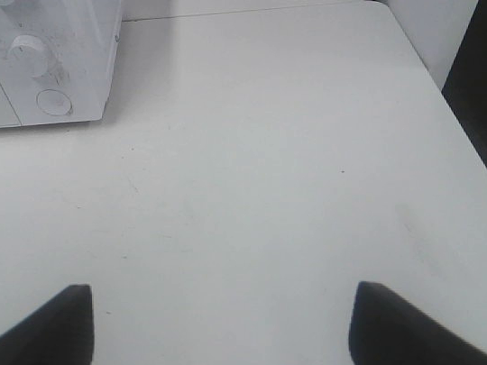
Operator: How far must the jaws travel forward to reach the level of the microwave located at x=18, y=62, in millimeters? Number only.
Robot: 357
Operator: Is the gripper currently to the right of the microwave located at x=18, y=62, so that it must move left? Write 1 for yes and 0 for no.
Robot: 1
